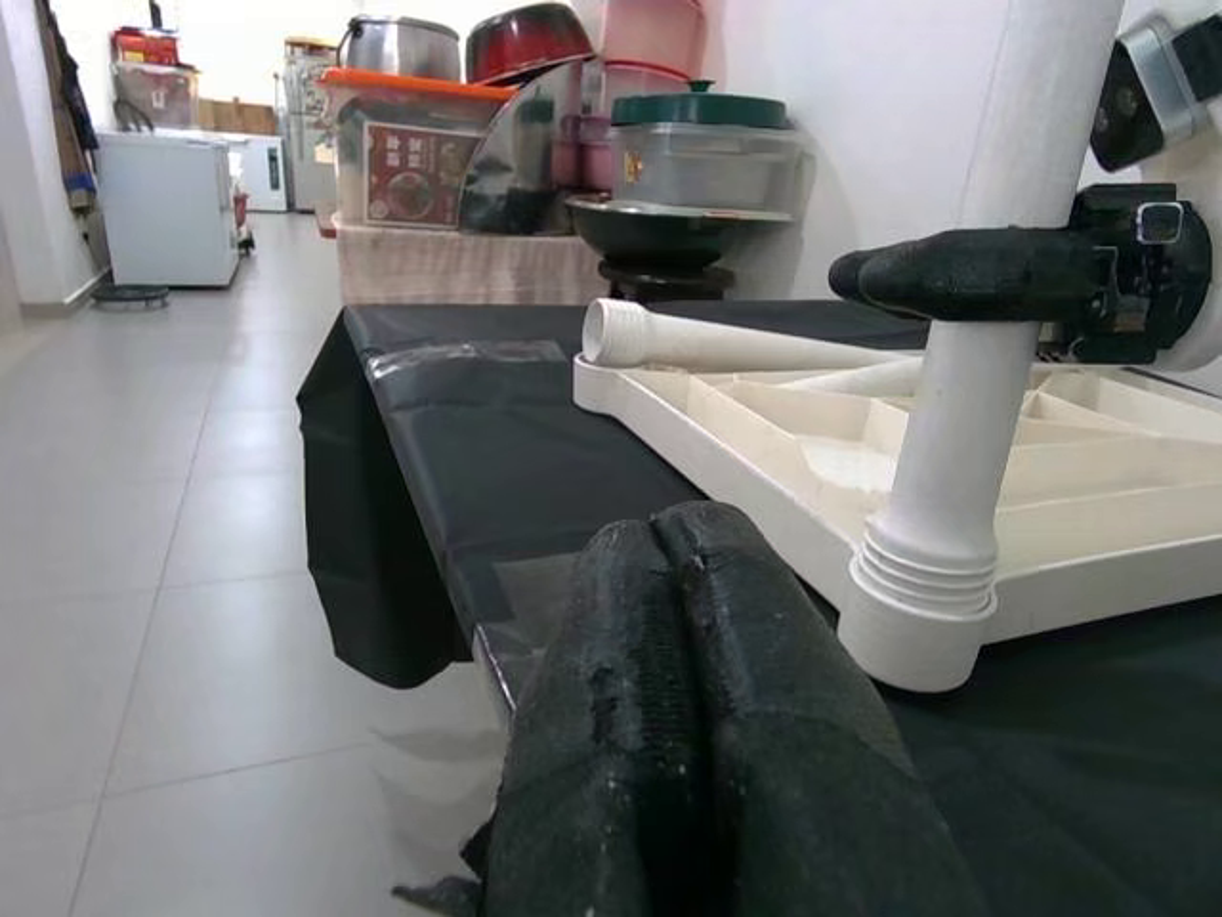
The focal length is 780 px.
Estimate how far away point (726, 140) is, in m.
1.290
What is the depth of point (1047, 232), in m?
0.231
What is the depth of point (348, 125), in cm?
141.0
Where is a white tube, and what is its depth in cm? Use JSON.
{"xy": [625, 335], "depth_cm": 55.1}
